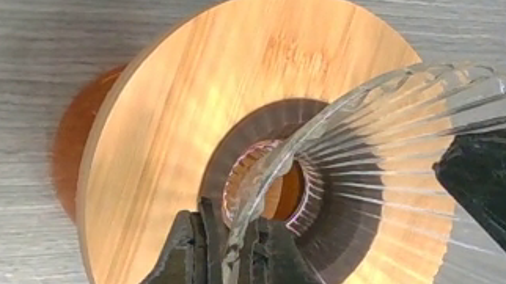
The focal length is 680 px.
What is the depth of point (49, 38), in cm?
29.6
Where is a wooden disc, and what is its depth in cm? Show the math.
Position in the image: (272, 47)
Edge pixels: (77, 221), (348, 2)
Size in the image = √((348 − 77)² + (221 − 2)²) = 348 px
Real size ≈ 9.6 cm
Depth = focal length × real size ÷ size in the image = 680 × 9.6 ÷ 348 = 18.8 cm
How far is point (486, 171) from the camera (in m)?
0.157
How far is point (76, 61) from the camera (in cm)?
30.3
